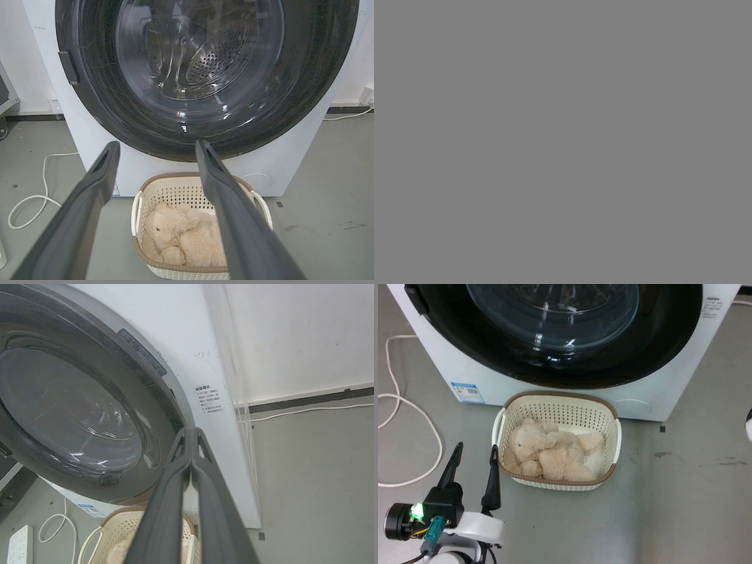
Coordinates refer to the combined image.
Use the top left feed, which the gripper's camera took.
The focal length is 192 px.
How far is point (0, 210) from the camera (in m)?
0.661
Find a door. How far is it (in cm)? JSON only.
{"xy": [305, 78], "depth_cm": 33.4}
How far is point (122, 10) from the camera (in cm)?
33.8
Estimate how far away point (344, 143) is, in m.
0.815
